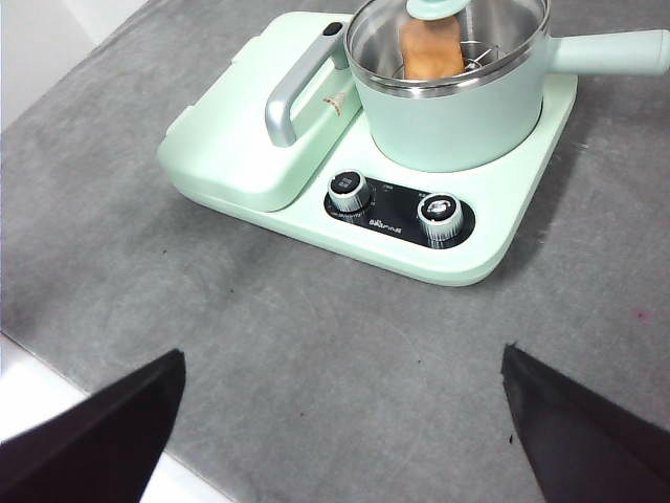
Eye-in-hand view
Is it the case that the spot at pixel (219, 44) is closer to the camera than the spot at pixel (436, 65)?
No
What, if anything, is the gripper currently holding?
Nothing
Determine whether the spot located at (429, 47) is positioned farther from the camera than the spot at pixel (526, 401).
Yes
Work out how far the spot at pixel (13, 263) is from the spot at pixel (109, 117). Tell me briefly.
Somewhere around 0.260 metres.
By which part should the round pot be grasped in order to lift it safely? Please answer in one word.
Handle
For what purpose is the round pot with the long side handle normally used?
It is normally used for cooking or heating food.
Report the point-to-point distance between the spot located at (429, 47) and the spot at pixel (219, 44). Tell me briefly.
Close to 0.498 metres.
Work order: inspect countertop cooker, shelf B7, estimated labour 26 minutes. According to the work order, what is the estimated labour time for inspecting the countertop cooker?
26 minutes
